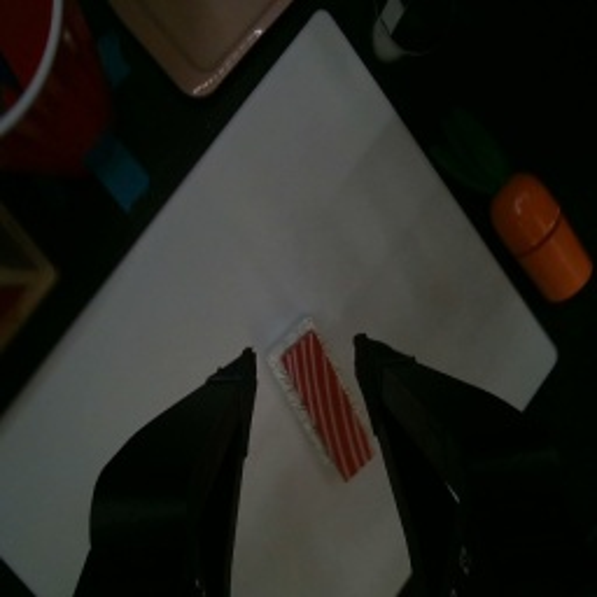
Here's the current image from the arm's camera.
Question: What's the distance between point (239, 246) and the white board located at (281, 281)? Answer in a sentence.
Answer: Measured in 3D, the distance from point (239, 246) to the white board located at (281, 281) is 3.3 centimetres.

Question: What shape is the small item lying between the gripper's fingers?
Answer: It is a long, narrow rectangle.

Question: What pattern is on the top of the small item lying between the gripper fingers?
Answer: Red with pale stripes

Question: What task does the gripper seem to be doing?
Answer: It seems to be picking up or placing a small toy food piece on a white board.

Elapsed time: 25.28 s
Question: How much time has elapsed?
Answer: 25.28 s

